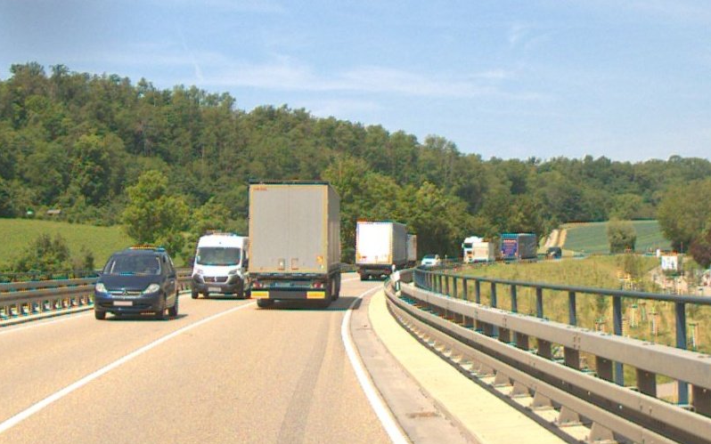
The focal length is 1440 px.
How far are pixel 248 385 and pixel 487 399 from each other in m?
3.84

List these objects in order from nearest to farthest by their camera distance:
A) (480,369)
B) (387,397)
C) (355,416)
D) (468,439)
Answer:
(468,439) → (355,416) → (387,397) → (480,369)

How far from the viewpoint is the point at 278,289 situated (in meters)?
45.2

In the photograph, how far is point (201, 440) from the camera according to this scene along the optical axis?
1199 centimetres

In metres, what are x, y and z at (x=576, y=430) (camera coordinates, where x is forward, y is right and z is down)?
(11.78, 1.80, 1.62)

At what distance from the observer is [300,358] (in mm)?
22575

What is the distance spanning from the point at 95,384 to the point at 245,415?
12.0 feet

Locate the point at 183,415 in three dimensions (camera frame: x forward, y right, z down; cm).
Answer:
(1394, -167, 180)

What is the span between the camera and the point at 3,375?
18388 mm

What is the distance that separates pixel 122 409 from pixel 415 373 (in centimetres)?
543

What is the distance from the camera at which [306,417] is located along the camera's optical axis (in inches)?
548

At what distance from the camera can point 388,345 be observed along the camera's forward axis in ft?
83.5

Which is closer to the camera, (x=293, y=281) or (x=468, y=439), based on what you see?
(x=468, y=439)

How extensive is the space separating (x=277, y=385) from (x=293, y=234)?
2770 cm

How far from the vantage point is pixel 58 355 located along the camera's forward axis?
22225mm

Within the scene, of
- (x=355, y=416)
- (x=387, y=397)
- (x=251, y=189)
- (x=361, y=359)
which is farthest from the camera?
(x=251, y=189)

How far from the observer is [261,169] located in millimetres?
45097

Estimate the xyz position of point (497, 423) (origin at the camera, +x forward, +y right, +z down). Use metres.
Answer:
(12.60, 1.24, 1.68)

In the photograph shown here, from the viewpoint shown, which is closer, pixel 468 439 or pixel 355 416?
pixel 468 439

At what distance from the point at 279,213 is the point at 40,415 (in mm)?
31347

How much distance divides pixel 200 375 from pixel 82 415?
501cm

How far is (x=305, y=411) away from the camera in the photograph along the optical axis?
1458cm
